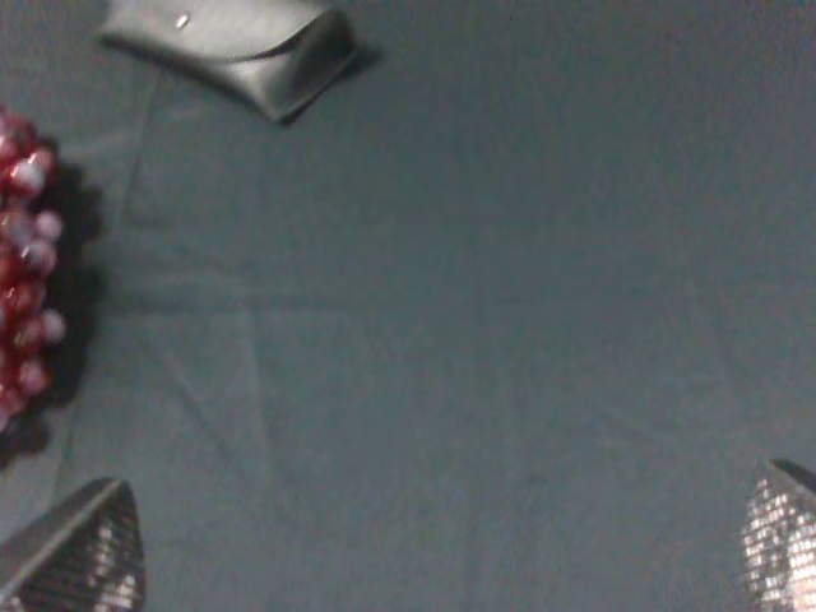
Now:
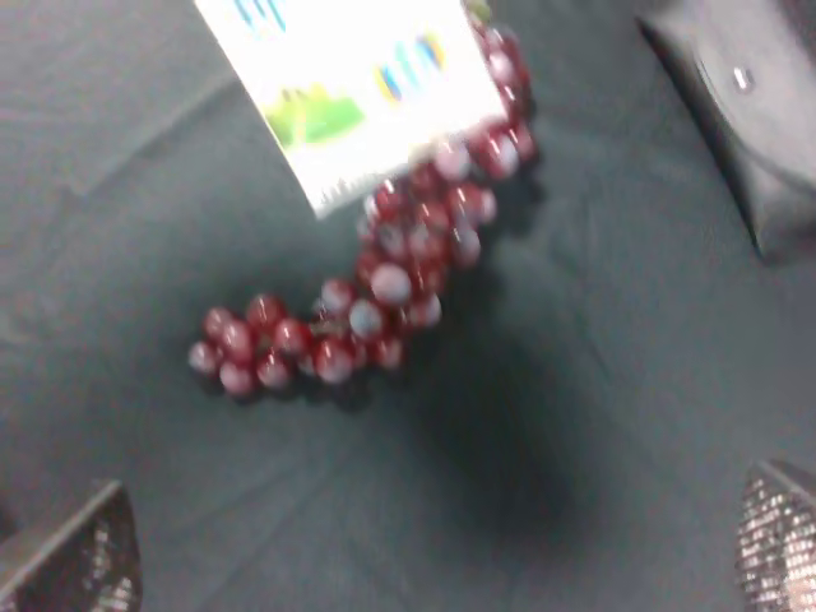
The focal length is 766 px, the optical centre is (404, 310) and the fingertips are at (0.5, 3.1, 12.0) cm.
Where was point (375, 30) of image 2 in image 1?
out of view
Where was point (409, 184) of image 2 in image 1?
out of view
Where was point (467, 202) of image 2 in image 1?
[10, 224]
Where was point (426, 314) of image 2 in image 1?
[43, 329]
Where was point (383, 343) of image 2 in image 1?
[16, 374]
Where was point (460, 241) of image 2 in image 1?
[27, 253]
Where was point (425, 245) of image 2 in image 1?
out of view
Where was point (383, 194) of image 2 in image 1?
out of view
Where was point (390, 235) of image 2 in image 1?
out of view
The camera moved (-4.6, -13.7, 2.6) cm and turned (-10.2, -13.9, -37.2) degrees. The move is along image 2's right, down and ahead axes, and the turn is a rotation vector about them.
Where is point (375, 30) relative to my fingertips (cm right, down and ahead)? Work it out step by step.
In image 1: out of view, so can't triangulate
Depth by eye: about 22.1 cm
Right of the camera = (x - centre x) * depth / focal length = (375 - 404) * 22.1 / 766 = -0.8 cm
Down from the camera = (y - centre y) * depth / focal length = (30 - 310) * 22.1 / 766 = -8.1 cm
Offset = (right, down, depth) - fingertips = (-0.8, -8.1, 22.1) - (0.5, 3.1, 12.0) = (-1.3, -11.2, 10.1) cm
Would closing now pinch that exact spot? no
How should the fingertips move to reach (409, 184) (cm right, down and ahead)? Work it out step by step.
In image 1: out of view, so can't triangulate
Depth by eye: about 36.4 cm
Right of the camera = (x - centre x) * depth / focal length = (409 - 404) * 36.4 / 766 = 0.2 cm
Down from the camera = (y - centre y) * depth / focal length = (184 - 310) * 36.4 / 766 = -6.0 cm
Offset = (right, down, depth) - fingertips = (0.2, -6.0, 36.4) - (0.5, 3.1, 12.0) = (-0.3, -9.1, 24.4) cm
Would closing now pinch that exact spot? no
